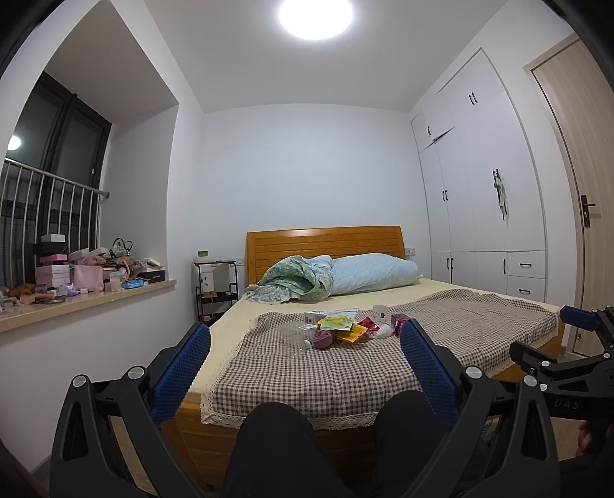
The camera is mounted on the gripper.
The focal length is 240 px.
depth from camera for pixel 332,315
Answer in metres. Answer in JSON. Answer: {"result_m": 0.868}
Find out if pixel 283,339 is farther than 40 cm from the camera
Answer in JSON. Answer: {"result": true}
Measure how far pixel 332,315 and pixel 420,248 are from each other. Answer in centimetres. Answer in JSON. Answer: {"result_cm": 223.5}
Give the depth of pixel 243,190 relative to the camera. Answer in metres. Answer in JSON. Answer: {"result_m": 2.482}
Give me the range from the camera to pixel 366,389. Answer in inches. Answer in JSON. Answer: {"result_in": 19.5}
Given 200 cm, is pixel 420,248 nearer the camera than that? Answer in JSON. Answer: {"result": false}
